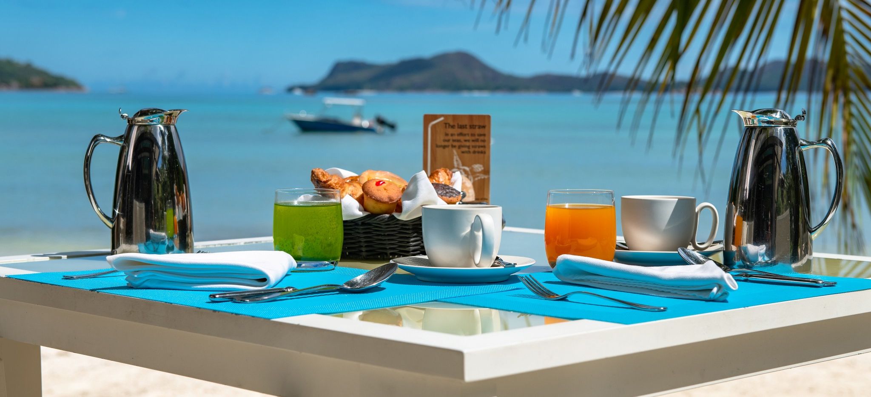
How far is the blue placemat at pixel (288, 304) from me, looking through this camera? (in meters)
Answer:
Roughly 1.314 m
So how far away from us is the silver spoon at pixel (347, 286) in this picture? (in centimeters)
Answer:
Roughly 139.1 cm
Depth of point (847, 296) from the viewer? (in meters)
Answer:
Roughly 1.395 m
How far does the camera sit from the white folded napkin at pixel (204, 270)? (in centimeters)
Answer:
Roughly 141.8 cm
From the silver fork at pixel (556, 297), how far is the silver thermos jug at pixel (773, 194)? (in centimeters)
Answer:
Roughly 33.2 cm
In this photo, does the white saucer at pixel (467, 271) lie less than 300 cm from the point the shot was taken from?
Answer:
Yep
